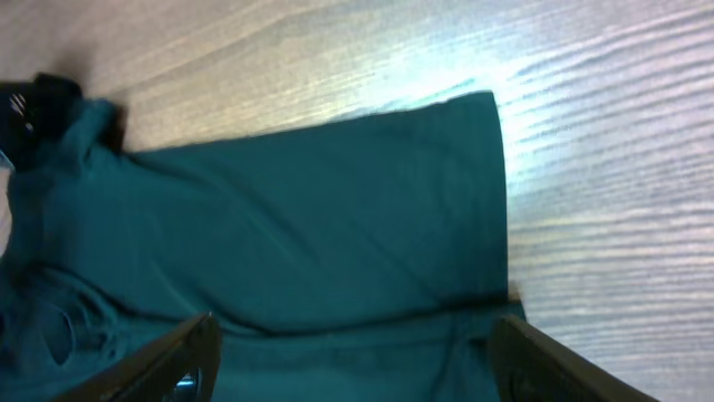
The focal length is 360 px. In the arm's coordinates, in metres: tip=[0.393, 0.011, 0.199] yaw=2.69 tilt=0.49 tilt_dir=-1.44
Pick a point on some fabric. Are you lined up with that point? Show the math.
Fabric: pixel (318, 232)
Where the gripper would land: (426, 237)
Error right in the picture ≈ -0.096 m
Error up in the picture ≈ 0.000 m
Picture right, in the arm's axes = (cos(yaw), sin(yaw)) = (cos(2.69), sin(2.69)) = (-0.900, 0.436)
Picture up, in the arm's axes = (-sin(yaw), cos(yaw)) = (-0.436, -0.900)
Move = error right · picture right + error up · picture up = -0.096 · (-0.900, 0.436) + 0.000 · (-0.436, -0.900) = (0.086, -0.042) m
Target = tip + move = (0.393, 0.011) + (0.086, -0.042) = (0.479, -0.031) m
Distance to move = √(0.086² + (-0.042)²) = 0.096 m
Lined up (within 0.02 m)? 0.096 ≥ 0.02, so no
